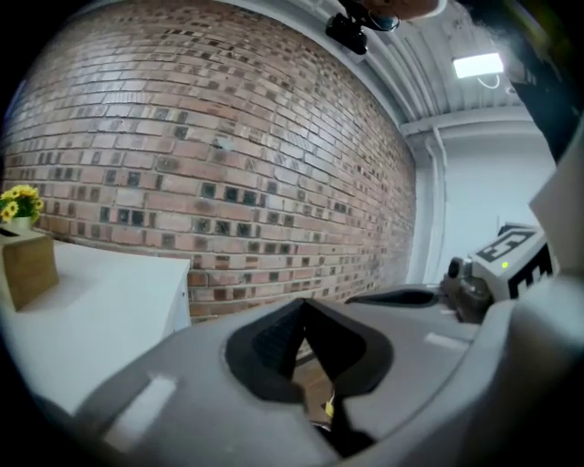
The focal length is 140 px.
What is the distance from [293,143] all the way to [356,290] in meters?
0.997

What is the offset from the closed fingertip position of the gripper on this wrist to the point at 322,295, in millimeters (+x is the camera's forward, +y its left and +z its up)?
(603, -129, -300)

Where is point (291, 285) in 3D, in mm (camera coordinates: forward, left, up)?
(592, 28, -241)

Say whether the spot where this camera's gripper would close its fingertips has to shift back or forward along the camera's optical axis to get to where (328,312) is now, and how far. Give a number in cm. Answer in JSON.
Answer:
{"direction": "back", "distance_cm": 3.0}

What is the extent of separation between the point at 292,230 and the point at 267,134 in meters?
0.398

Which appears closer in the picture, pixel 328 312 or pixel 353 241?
pixel 328 312

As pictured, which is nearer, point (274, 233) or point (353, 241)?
point (274, 233)

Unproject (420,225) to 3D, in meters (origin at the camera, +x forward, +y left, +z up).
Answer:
(1.750, -1.931, 0.088)

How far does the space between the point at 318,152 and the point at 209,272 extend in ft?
2.236

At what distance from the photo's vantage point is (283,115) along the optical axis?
48.4 centimetres

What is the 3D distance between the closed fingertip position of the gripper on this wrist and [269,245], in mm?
425

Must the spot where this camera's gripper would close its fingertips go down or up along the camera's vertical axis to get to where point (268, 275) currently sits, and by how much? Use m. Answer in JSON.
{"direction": "down", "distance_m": 0.125}

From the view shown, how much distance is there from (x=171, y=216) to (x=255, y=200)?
28.2 centimetres

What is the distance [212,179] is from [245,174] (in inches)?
4.37

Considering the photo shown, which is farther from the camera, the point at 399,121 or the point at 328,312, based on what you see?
the point at 399,121

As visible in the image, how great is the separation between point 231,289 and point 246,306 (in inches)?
4.00

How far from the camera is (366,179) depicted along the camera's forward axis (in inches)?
33.47

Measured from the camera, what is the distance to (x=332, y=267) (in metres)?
0.732

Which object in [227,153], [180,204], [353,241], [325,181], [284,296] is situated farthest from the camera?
[353,241]

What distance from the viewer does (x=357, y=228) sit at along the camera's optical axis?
2.719 ft

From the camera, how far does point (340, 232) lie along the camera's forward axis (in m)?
0.740

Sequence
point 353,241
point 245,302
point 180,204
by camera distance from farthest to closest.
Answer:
point 353,241
point 245,302
point 180,204

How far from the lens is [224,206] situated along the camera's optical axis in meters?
0.417

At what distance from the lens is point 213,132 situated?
36.0 cm

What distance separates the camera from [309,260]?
636 mm

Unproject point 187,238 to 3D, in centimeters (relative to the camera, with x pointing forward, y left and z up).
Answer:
(36.1, 34.3, -2.3)

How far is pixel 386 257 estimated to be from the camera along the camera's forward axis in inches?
46.00
